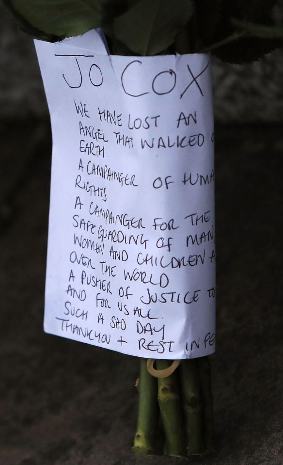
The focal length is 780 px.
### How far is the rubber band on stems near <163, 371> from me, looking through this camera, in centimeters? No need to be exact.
approximately 36 cm

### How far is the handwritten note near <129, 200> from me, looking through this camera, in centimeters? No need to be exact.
approximately 35 cm

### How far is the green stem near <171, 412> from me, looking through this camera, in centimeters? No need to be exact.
approximately 36 cm

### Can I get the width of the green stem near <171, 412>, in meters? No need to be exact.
approximately 0.01 m

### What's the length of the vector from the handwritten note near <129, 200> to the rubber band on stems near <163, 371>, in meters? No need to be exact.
approximately 0.08 m

